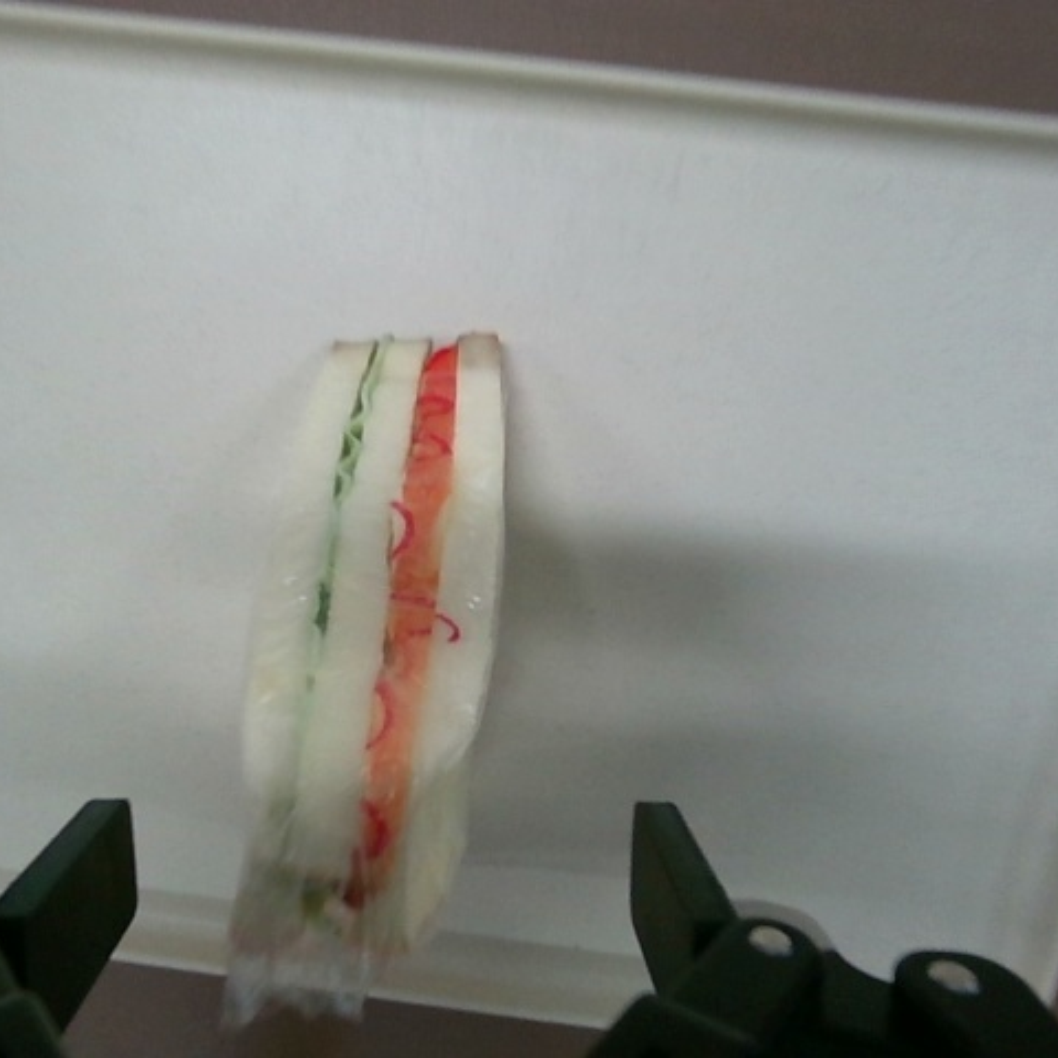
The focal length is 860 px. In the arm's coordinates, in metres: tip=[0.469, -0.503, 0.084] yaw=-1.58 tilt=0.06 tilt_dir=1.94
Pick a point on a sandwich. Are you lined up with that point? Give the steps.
Sandwich: pixel (384, 664)
Where the gripper would land: (394, 797)
Offset right in the image ≈ -0.003 m
Offset up in the image ≈ 0.023 m
Image right, in the arm's axes = (cos(yaw), sin(yaw)) = (cos(-1.58), sin(-1.58)) = (-0.009, -1.000)
Image up, in the arm's axes = (-sin(yaw), cos(yaw)) = (1.000, -0.009)
Move = offset right · image right + offset up · image up = -0.003 · (-0.009, -1.000) + 0.023 · (1.000, -0.009) = (0.023, 0.003) m
Target = tip + move = (0.469, -0.503) + (0.023, 0.003) = (0.492, -0.500) m
Distance to move = √(0.023² + 0.003²) = 0.023 m
Lined up (within 0.02 m)? 0.023 ≥ 0.02, so no
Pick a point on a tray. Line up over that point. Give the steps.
Tray: pixel (801, 441)
Where the gripper would land: (394, 797)
Offset right in the image ≈ 0.102 m
Offset up in the image ≈ 0.064 m
Image right, in the arm's axes = (cos(yaw), sin(yaw)) = (cos(-1.58), sin(-1.58)) = (-0.009, -1.000)
Image up, in the arm's axes = (-sin(yaw), cos(yaw)) = (1.000, -0.009)
Move = offset right · image right + offset up · image up = 0.102 · (-0.009, -1.000) + 0.064 · (1.000, -0.009) = (0.063, -0.103) m
Target = tip + move = (0.469, -0.503) + (0.063, -0.103) = (0.532, -0.606) m
Distance to move = √(0.063² + (-0.103)²) = 0.121 m
Already lined up (within 0.02 m)? 0.121 ≥ 0.02, so no
